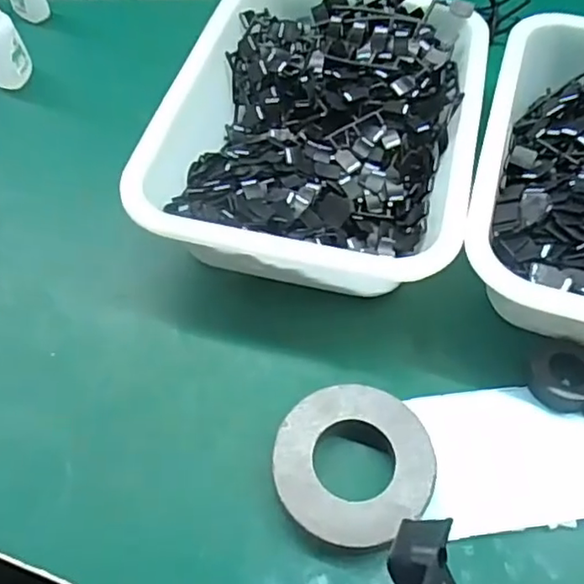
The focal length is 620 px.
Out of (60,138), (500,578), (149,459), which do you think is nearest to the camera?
(500,578)

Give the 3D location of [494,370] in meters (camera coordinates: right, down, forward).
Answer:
(0.109, 0.043, 0.331)

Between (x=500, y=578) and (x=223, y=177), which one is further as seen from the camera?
(x=223, y=177)

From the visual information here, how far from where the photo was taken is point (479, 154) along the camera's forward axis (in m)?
0.349

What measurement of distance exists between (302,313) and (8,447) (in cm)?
16.8

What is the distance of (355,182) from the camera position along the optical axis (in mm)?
385

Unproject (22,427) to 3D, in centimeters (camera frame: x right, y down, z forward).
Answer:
(-13.9, 7.0, 32.2)

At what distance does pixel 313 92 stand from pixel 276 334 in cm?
16.8

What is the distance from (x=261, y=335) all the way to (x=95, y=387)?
0.309 ft

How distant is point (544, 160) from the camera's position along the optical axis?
371 mm

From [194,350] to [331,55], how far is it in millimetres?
230

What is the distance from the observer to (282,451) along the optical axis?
0.296m

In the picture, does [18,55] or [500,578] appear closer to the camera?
[500,578]

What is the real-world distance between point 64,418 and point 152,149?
0.154 metres

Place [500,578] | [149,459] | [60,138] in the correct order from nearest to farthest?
[500,578] < [149,459] < [60,138]

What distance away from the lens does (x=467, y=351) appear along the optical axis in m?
0.338

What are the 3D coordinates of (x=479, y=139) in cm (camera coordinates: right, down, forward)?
(10.9, -8.9, 35.4)

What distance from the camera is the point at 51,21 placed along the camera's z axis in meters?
0.530

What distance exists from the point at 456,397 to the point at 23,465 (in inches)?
8.92

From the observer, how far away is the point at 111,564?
0.286m

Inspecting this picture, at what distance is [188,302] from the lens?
36.3 centimetres

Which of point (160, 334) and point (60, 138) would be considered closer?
point (160, 334)

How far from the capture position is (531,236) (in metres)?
0.332
